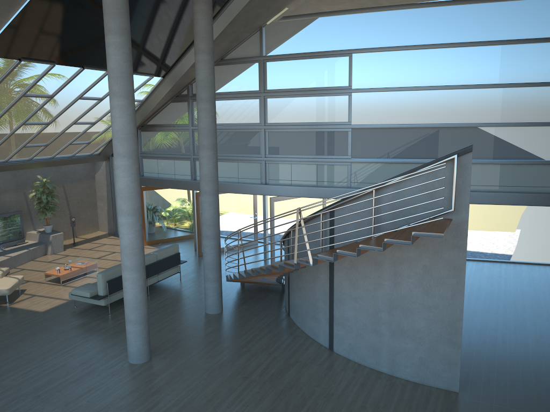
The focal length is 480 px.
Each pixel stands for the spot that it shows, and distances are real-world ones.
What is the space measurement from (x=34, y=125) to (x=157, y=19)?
14.8 ft

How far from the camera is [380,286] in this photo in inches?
293

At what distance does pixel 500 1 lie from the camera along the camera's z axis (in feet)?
35.5

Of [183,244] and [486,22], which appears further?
[183,244]

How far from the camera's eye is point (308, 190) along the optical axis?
12729 mm

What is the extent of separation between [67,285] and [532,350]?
10450mm

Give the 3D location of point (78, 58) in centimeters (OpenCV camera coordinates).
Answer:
(-413, -310, 999)

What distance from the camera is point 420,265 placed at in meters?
7.00

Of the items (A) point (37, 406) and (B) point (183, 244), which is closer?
(A) point (37, 406)

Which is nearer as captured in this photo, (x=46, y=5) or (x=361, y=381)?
(x=361, y=381)

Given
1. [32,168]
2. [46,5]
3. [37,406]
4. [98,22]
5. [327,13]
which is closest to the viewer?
[37,406]

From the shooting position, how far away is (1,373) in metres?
7.79

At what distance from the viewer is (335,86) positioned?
483 inches

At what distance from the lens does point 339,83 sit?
12228 millimetres

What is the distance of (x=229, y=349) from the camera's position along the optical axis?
849cm

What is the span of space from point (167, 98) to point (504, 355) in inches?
444

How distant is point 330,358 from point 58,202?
35.4 ft

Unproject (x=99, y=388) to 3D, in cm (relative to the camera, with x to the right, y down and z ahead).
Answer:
(-269, 279, 730)

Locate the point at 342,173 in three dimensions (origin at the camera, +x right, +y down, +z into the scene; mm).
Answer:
(1781, -859, 12588)

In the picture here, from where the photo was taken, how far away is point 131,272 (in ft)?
25.4

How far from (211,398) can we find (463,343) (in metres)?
4.63

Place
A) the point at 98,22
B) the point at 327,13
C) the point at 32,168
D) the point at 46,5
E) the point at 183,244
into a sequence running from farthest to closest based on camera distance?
the point at 183,244
the point at 32,168
the point at 327,13
the point at 98,22
the point at 46,5

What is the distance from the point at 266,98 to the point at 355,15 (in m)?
3.13
